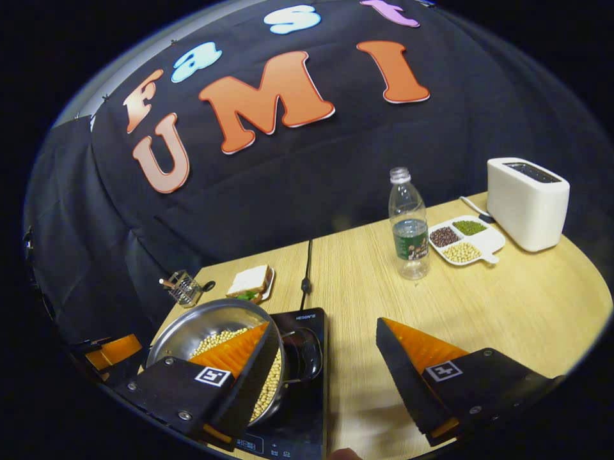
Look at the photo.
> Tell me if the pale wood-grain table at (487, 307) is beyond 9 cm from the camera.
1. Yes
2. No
1
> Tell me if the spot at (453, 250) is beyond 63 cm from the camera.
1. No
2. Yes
1
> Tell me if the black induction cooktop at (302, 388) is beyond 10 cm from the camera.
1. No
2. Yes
2
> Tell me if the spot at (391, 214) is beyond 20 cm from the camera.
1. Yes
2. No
1
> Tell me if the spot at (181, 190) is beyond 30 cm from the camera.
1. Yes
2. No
1
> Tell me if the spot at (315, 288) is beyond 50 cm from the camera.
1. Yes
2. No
2
